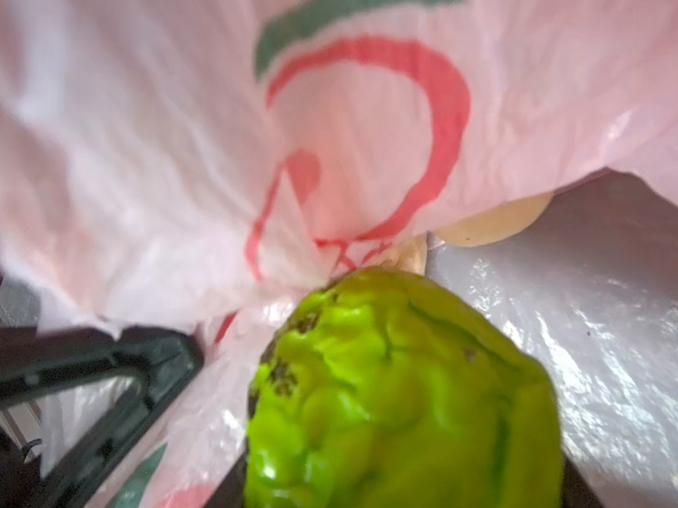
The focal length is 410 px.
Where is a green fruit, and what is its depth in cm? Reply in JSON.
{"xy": [404, 490], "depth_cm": 6.5}
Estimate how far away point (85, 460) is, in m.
0.101
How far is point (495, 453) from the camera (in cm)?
6.9
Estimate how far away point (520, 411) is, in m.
0.073
